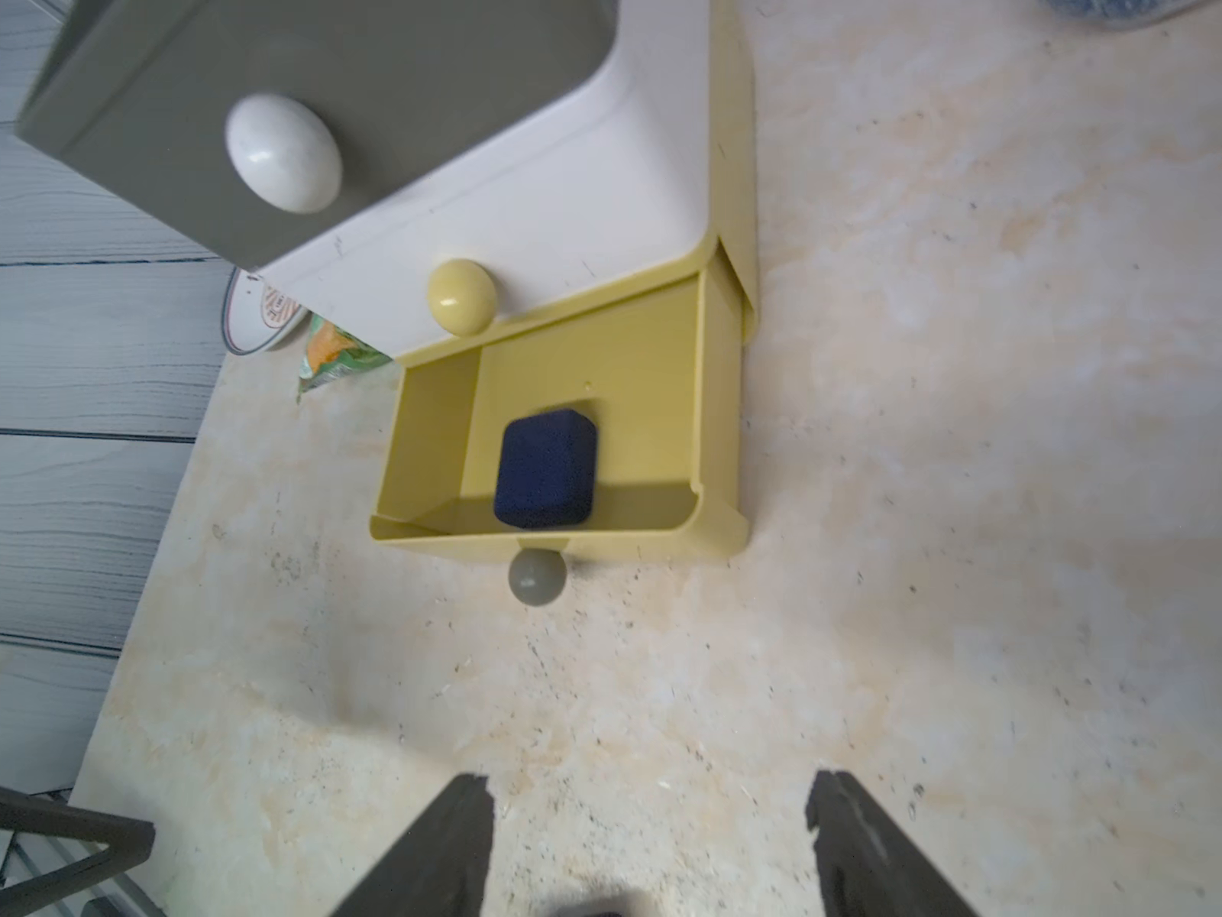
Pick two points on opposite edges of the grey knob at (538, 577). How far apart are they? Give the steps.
Physical size ≈ 2.8 cm
Edges: (509, 577), (566, 577)
Apparent size = 566 − 509 = 57 px
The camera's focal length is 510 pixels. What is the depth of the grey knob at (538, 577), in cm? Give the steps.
Distance = focal length × physical size ÷ apparent size = 510 × 2.8 ÷ 57 = 25.1 cm
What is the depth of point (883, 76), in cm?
27.4
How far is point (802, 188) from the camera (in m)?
0.280
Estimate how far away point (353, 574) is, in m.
0.375
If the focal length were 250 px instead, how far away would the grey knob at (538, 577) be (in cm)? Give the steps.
Distance = focal length × physical size ÷ apparent size = 250 × 2.8 ÷ 57 = 12.3 cm
